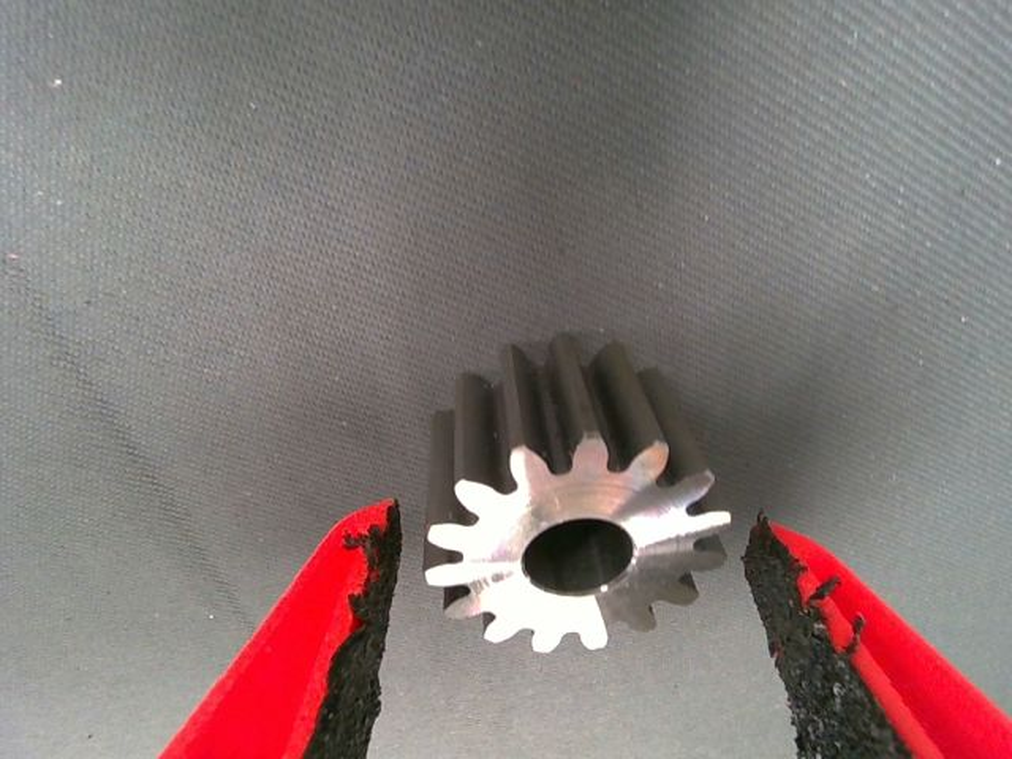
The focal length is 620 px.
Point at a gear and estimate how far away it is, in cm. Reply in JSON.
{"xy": [571, 481], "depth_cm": 7.6}
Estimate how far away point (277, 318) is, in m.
0.09
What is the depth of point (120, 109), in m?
0.07
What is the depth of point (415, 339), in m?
0.09
